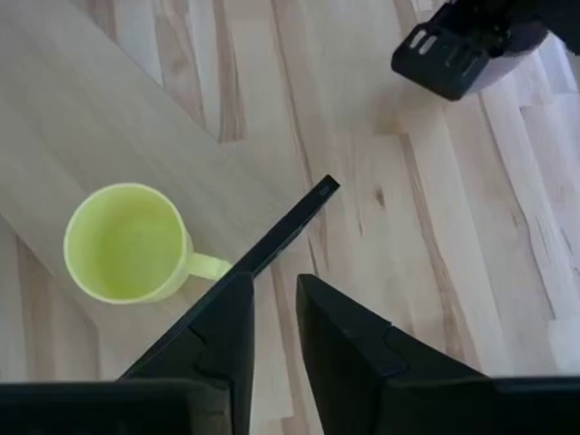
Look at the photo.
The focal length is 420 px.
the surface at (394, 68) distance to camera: 30.3cm
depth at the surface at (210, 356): 6.3cm
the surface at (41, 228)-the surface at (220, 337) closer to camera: the surface at (220, 337)
